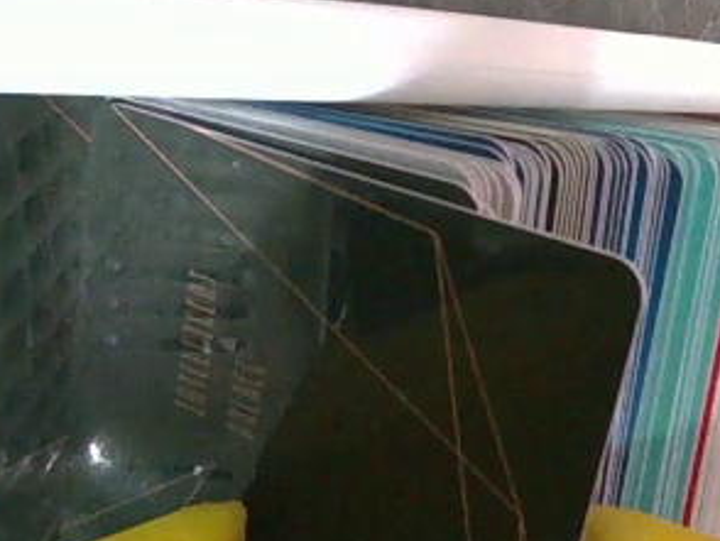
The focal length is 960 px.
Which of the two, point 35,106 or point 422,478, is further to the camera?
point 35,106

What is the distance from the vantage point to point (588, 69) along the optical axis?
98 millimetres

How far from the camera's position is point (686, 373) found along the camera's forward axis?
0.350ft

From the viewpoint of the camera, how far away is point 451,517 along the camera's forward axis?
0.261ft

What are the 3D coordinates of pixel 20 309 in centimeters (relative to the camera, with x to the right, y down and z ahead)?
(-3.9, 0.4, 11.4)

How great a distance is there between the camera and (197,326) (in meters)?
0.09

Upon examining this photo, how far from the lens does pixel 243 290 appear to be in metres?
0.09

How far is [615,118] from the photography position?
0.335 feet

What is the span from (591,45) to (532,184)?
0.91 inches

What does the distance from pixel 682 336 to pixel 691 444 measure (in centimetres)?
1.6

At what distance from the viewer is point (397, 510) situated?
83 mm

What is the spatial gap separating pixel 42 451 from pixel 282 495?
0.04 m

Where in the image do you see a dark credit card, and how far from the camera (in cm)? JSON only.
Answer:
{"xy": [434, 446], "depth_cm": 7.9}

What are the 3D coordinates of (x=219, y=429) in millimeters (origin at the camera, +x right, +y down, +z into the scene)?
(-13, 15, 94)

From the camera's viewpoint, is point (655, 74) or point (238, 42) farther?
point (655, 74)

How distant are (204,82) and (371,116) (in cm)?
1.7

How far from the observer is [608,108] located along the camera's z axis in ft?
0.34
